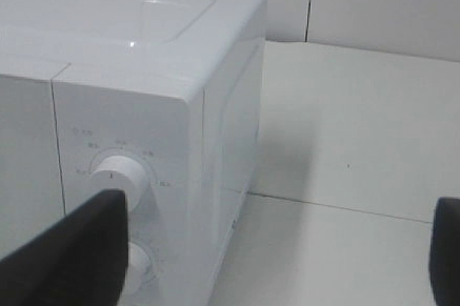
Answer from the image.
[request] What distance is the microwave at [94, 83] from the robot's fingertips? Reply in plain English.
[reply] Close to 26.3 centimeters.
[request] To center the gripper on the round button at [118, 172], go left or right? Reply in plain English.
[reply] Going by the photo, left.
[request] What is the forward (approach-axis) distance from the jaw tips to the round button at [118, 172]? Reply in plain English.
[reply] About 21.1 centimeters along the axis.
